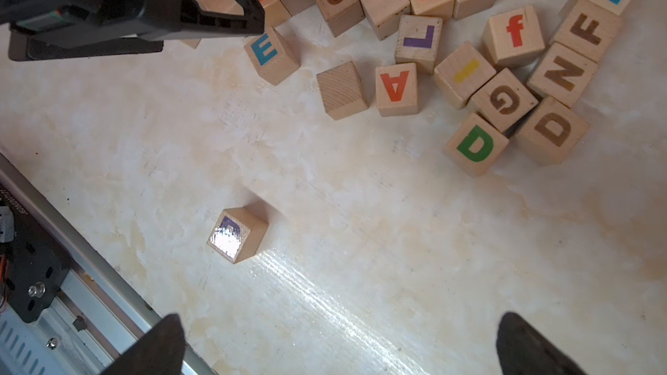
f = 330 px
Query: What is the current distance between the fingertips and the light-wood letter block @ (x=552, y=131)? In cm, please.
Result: Measured from the fingertips, the light-wood letter block @ (x=552, y=131) is 18.5 centimetres away.
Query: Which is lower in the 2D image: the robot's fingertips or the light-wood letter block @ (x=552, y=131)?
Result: The robot's fingertips are lower in the 2D image.
